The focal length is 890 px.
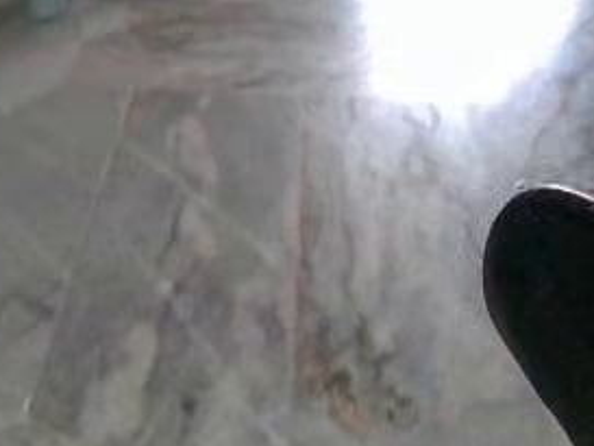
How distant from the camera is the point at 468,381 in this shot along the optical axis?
1.106m

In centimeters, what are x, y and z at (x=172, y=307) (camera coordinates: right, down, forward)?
(-16.3, 11.0, 114.8)

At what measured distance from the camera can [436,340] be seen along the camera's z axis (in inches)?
45.20

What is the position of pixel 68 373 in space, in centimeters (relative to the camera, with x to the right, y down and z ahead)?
(-27.6, 18.1, 105.3)

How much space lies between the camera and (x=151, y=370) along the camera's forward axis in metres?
1.066

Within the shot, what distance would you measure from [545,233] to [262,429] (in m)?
0.956

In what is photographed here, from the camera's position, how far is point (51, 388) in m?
1.032

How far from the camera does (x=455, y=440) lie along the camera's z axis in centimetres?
104.0

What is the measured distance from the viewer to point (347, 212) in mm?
1323

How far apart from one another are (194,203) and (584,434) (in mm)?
1225

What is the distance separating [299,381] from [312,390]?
19 millimetres

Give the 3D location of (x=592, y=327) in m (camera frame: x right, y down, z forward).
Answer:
(0.028, 0.010, 0.091)

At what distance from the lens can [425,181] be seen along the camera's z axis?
1.393 meters

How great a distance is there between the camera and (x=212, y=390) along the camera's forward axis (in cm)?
105.7

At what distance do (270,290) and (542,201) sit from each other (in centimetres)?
109.0

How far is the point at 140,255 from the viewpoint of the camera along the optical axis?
1.211 metres
